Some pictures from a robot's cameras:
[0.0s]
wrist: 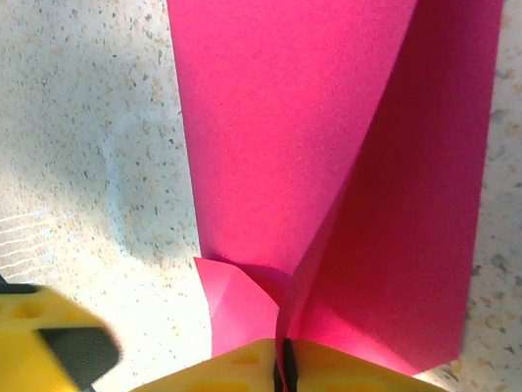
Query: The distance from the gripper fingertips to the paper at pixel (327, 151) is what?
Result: 5.1 centimetres
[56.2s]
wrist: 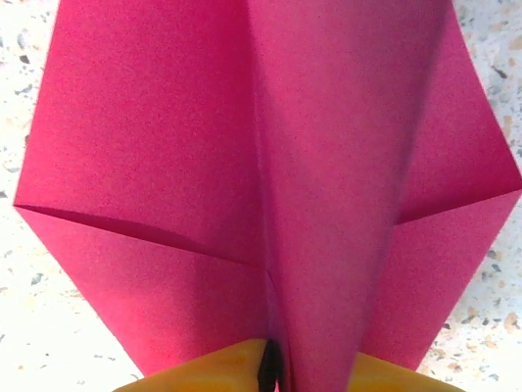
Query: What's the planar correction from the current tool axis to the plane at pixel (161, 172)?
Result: 2.5 centimetres left, then 4.5 centimetres up
